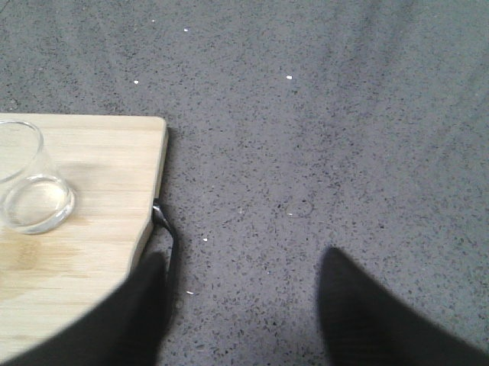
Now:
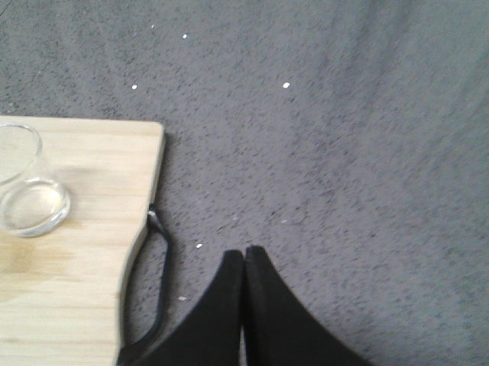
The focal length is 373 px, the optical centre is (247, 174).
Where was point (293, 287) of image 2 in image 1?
[301, 279]
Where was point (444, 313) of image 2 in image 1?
[456, 304]
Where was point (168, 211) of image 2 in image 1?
[173, 206]
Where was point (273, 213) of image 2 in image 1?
[279, 206]
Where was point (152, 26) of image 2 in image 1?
[152, 20]
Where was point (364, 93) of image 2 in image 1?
[369, 84]
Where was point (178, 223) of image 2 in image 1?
[183, 218]
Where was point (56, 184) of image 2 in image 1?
[59, 180]
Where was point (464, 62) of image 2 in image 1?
[470, 51]
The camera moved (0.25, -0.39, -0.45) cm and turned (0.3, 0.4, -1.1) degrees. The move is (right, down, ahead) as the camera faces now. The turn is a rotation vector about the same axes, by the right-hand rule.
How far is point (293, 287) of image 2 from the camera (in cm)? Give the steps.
Match in image 1: (301, 279)
Lens distortion: small
Without the rotation = (301, 279) rotated by (-0.3, -0.4, 1.1) degrees = (296, 282)
Disparity in y = 282 - 287 = -5 px, too small to triangulate
Depth by eye ≈ 25.4 cm
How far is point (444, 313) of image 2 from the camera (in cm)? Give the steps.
Match in image 1: (456, 304)
Lens distortion: small
Without the rotation = (456, 304) rotated by (-0.3, -0.4, 1.1) degrees = (450, 310)
Disparity in x = 450 - 444 = 6 px, too small to triangulate
Depth by eye ≈ 24.8 cm
